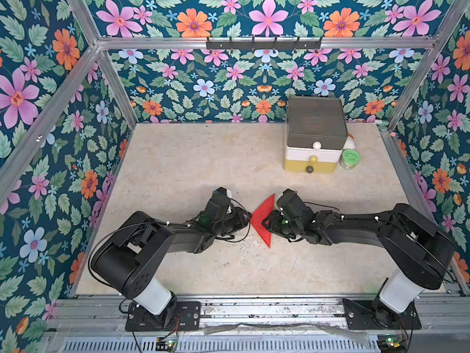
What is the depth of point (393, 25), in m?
0.919
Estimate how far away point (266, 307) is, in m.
0.775
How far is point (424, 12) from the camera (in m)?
0.887
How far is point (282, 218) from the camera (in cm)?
81.0
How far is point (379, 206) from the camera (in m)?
0.965
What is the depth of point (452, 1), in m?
0.856
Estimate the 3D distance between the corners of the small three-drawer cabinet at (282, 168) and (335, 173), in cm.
20.6
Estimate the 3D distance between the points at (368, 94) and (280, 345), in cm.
96.7
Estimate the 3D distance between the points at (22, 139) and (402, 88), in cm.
129.2
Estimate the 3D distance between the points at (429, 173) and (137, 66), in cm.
119.1
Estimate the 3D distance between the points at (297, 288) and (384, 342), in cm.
25.5
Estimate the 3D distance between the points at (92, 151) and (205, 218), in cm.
53.2
